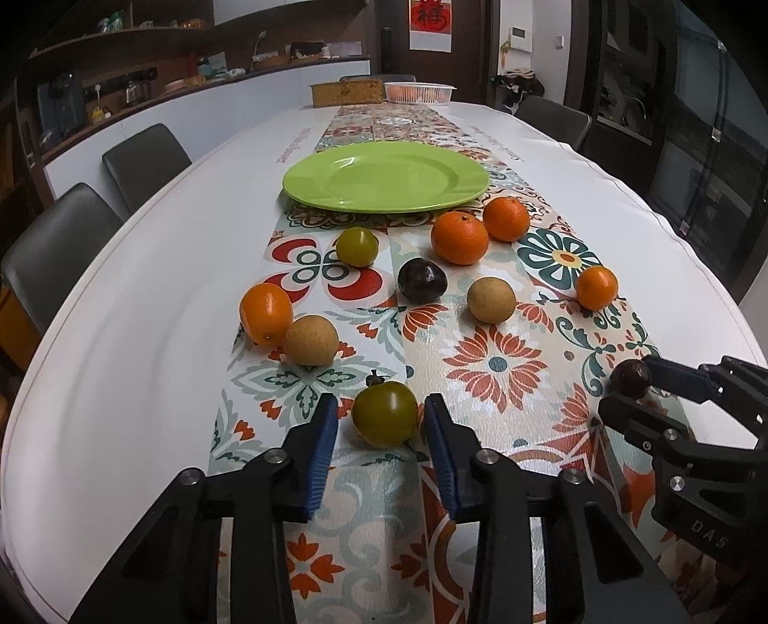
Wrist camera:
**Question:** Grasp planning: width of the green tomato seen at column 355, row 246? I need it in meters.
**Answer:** 0.029 meters.

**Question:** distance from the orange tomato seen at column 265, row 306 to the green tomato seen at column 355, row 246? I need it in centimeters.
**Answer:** 7.4 centimeters.

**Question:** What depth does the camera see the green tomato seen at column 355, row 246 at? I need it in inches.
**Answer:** 7.4 inches.

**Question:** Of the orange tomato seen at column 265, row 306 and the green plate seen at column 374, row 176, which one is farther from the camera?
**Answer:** The green plate.

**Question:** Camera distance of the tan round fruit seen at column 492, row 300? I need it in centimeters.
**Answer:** 15.4 centimeters.

